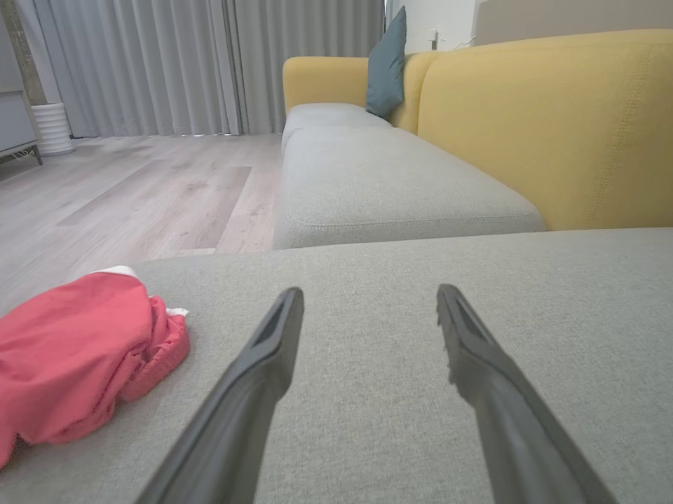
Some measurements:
Tell me if the yellow backrest at pixel <585, 126> is nearer to the camera than 1 m.
Yes.
Tell me how far into the scene the spot at <494, 121> sits, measured from the camera. Use m. Roughly is fine.
It's about 0.93 m away.
How far away does the spot at <214, 173> sit from the point where this was shot? Use m. Roughly is fine.
It's 2.26 m away.
Quick one: depth of the spot at <133, 294>? Use m. Roughly is fine.
The depth is 0.31 m.
Which one's further back, the spot at <75, 130> or the spot at <8, 381>?
The spot at <75, 130> is the farther one.
How far apart, point to point, are the yellow backrest at pixel <585, 126> and the spot at <144, 234>? Use m. Roughly is fine.
About 1.49 m apart.
